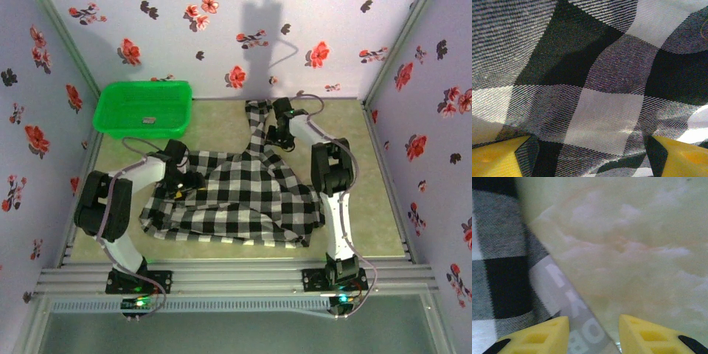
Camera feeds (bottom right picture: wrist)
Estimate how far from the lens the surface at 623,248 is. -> Looking through the camera, the surface at 623,248 is about 0.086 m away.
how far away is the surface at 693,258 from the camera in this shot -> Looking through the camera, the surface at 693,258 is about 0.079 m away.
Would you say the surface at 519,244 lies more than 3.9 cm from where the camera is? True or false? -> True.
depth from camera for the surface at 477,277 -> Seen from the camera, the surface at 477,277 lies at a depth of 0.079 m.
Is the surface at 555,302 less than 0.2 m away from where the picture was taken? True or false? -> True.
